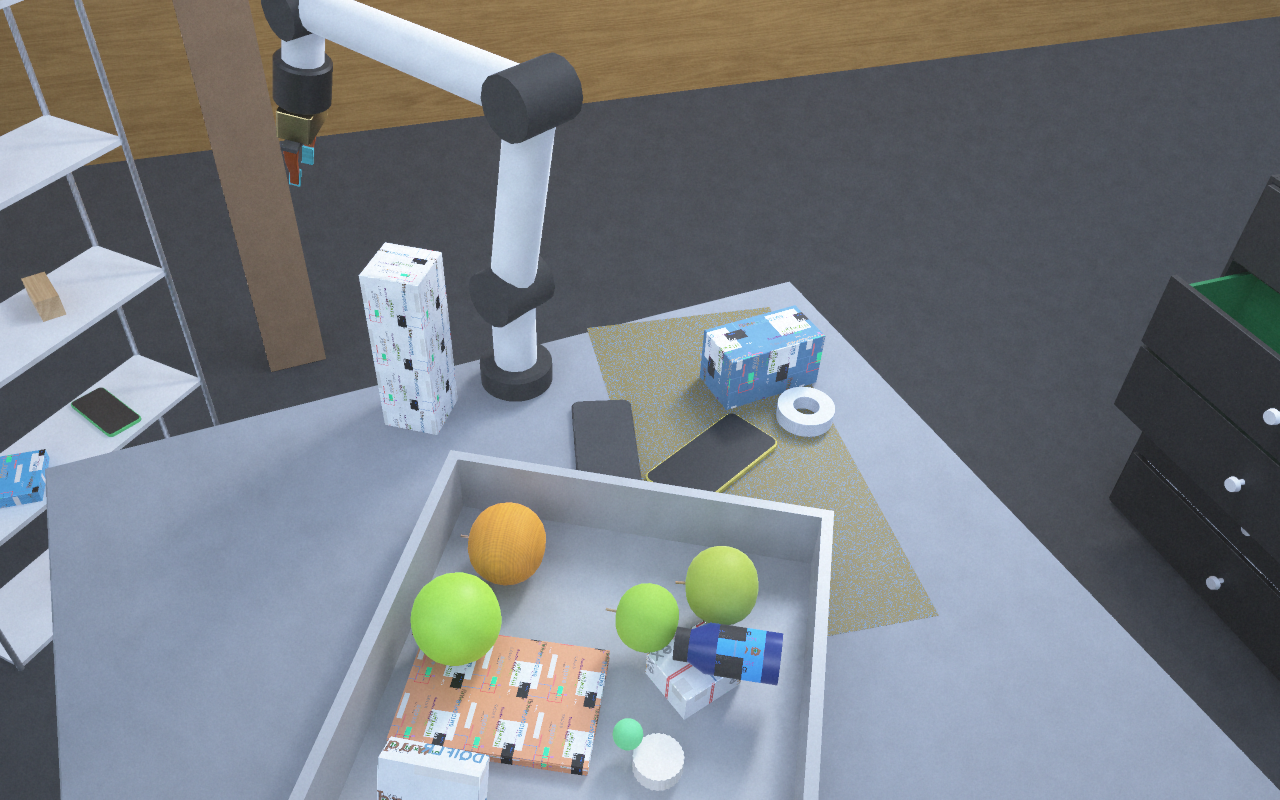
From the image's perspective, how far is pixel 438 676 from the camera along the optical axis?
0.934 metres

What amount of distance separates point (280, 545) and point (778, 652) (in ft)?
1.731

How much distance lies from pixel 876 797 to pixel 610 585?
1.050 feet

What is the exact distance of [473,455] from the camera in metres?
1.063

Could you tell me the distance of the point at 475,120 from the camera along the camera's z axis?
3559 mm

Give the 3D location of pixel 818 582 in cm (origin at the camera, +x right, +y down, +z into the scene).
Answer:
(16.7, 17.1, 95.5)

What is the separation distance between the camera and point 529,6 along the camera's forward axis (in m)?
3.394

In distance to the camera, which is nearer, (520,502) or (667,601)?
(667,601)

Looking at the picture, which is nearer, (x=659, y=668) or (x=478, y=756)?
(x=478, y=756)

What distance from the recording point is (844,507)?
1.129 m

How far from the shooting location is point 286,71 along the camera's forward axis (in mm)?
1252

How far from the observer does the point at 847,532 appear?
3.616 feet

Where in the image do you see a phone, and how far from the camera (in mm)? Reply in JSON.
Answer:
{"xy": [715, 456], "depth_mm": 1170}

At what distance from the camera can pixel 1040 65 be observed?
4095 millimetres

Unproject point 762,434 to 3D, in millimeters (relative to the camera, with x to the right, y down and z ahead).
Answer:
(144, 41, 1200)

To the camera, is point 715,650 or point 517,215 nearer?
point 715,650

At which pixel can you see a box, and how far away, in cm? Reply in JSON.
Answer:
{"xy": [761, 356], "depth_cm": 120.7}

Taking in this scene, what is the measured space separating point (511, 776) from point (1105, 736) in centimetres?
53.8

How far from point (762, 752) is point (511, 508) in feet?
1.072
